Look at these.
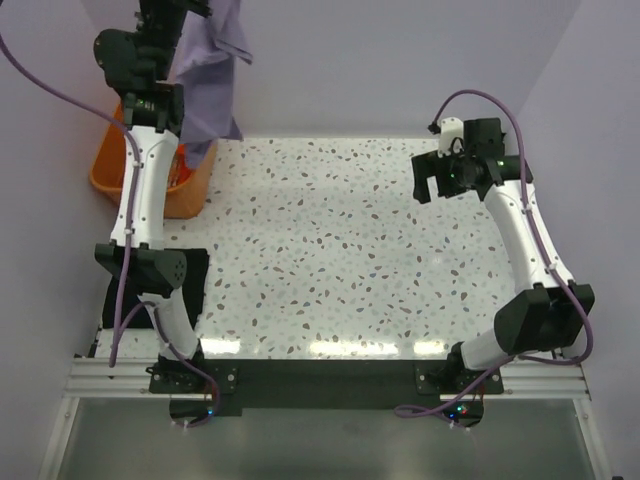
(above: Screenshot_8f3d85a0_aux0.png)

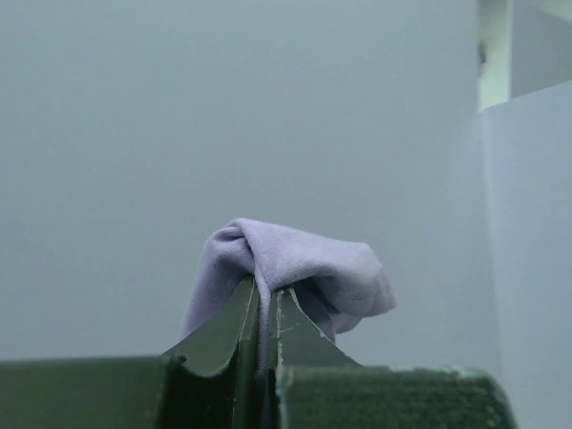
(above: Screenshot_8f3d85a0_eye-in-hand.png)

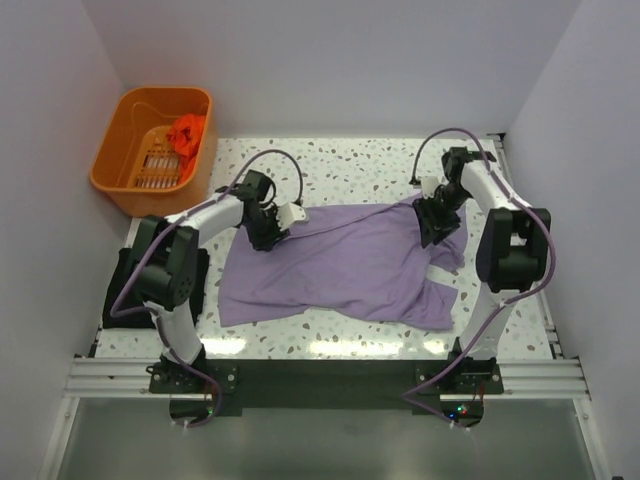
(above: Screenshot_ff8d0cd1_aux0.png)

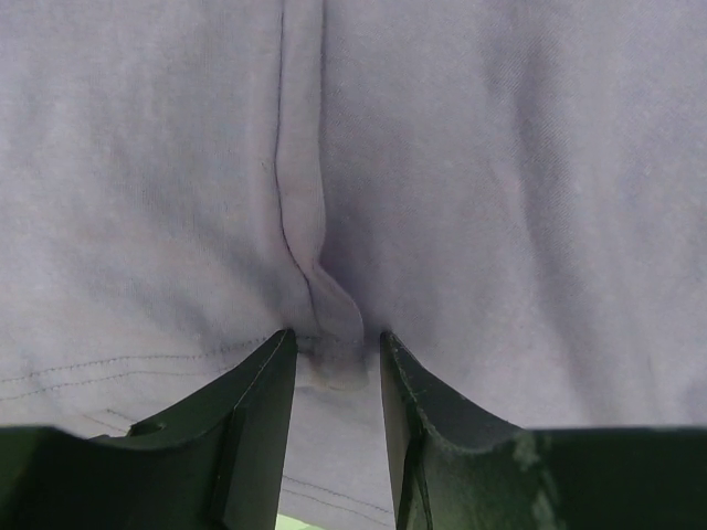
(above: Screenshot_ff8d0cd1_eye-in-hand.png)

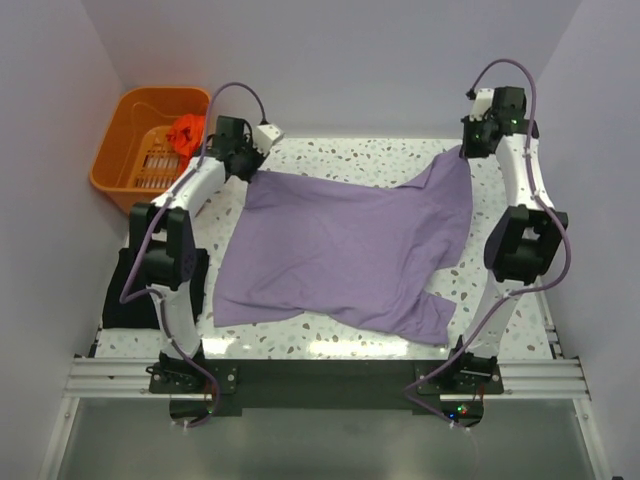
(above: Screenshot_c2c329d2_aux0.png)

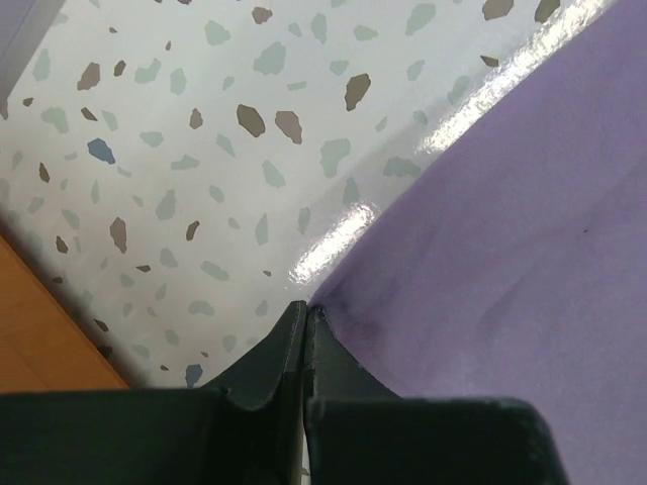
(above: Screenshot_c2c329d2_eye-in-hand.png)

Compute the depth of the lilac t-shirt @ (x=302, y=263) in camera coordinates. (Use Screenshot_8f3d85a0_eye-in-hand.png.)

About 12.4 cm

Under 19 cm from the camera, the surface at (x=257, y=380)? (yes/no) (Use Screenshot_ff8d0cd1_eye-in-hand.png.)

Yes

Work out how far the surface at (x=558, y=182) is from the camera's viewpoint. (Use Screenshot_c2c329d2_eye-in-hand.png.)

About 17.6 cm

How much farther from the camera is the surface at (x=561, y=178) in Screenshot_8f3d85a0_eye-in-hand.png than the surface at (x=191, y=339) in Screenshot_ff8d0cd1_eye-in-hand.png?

55.0 cm

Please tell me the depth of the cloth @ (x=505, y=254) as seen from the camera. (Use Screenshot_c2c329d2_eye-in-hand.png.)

About 18.8 cm

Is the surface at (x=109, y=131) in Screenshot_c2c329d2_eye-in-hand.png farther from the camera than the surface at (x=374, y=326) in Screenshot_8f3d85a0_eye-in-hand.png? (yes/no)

No

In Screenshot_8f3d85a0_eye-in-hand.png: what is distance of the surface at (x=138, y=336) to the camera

About 44.4 cm

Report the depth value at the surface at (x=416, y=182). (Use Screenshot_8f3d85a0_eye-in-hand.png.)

About 68.8 cm

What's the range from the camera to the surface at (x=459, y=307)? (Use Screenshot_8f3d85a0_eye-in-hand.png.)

About 74.8 cm

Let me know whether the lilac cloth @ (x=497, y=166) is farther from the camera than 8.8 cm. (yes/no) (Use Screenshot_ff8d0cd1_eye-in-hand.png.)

Yes

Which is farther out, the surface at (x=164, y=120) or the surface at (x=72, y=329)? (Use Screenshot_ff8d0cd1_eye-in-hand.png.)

The surface at (x=72, y=329)

